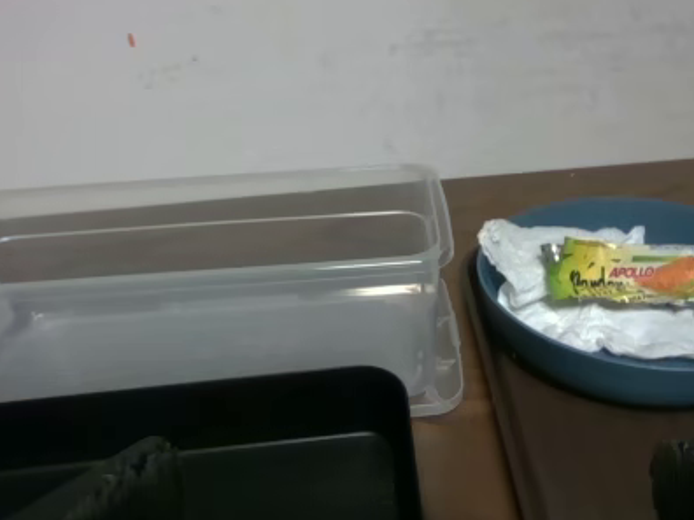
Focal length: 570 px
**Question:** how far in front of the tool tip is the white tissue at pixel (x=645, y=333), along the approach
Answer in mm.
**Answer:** The forward offset of the white tissue at pixel (x=645, y=333) from the gripper's fingertips along the gripper's pointing direction is 235 mm.

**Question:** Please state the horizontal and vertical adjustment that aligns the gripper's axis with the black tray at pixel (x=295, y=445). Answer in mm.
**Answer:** In gripper coordinates, pointing the fingers straight at the black tray at pixel (x=295, y=445) calls for a shift of 65 mm to the left and 153 mm down.

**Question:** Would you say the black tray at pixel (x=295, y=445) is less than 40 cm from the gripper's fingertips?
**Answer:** Yes

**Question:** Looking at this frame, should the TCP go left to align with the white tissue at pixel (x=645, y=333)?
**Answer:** No

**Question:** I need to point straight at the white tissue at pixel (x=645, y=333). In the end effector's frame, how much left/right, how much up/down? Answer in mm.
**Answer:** The alignment correction needed for the white tissue at pixel (x=645, y=333) in the gripper's own frame is 148 mm to the right and 126 mm down.

